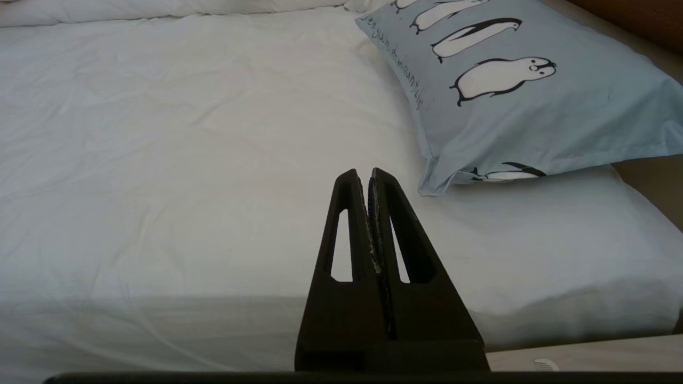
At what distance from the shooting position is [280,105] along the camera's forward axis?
2.172 ft

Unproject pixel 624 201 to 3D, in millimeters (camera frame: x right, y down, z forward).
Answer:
(382, 11, 460)

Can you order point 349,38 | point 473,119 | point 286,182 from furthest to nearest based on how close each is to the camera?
point 349,38 > point 286,182 > point 473,119

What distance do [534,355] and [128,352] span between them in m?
0.488

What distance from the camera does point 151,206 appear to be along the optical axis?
0.469 metres

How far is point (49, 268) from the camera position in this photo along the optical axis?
1.342ft

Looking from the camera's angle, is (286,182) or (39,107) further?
(39,107)

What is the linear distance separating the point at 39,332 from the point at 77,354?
0.050m

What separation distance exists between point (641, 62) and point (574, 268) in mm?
252

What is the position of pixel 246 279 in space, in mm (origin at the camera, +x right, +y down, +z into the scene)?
(-113, 102, 404)

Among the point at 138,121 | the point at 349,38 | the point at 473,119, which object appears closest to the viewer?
the point at 473,119

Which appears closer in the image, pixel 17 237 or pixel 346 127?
pixel 17 237

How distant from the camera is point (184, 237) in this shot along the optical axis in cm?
43.3

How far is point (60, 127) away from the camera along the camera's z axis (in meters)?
0.618

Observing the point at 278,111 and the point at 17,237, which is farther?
the point at 278,111

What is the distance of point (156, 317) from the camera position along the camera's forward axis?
1.316ft

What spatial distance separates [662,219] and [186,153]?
0.700m

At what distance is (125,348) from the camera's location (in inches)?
16.44

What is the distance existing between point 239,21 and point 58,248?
2.789ft

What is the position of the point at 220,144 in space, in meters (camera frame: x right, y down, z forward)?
(-0.203, -0.081, 0.570)

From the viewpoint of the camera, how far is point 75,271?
407 mm

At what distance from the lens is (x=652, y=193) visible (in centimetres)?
49.3

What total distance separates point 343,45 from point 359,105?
1.012ft
